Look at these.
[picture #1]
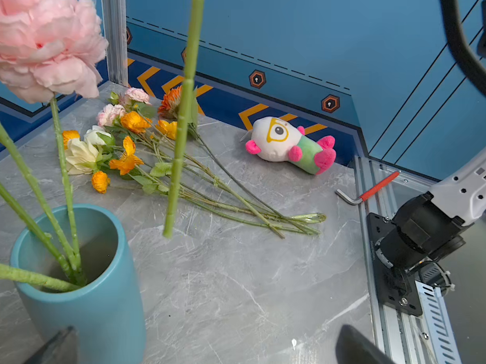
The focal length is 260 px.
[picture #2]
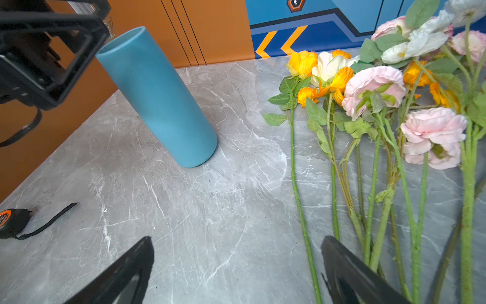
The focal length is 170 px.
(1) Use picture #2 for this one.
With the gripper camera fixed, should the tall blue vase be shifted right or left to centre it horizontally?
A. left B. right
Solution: B
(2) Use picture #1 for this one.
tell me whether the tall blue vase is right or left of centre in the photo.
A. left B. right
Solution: A
